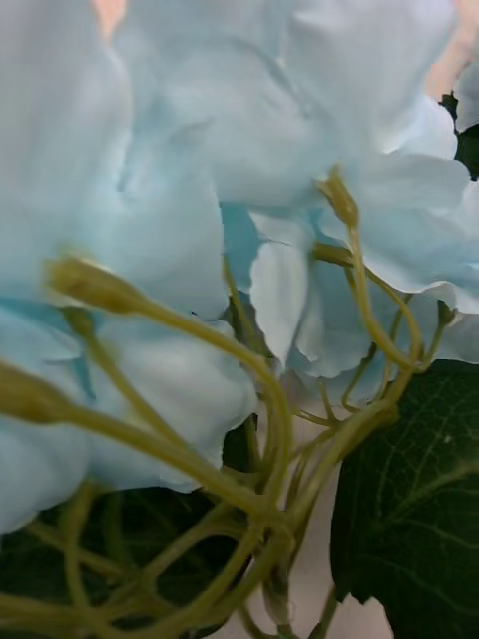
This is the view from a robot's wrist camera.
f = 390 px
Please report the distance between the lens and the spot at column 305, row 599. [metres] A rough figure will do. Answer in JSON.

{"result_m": 0.12}

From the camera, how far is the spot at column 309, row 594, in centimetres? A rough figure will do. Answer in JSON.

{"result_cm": 12}

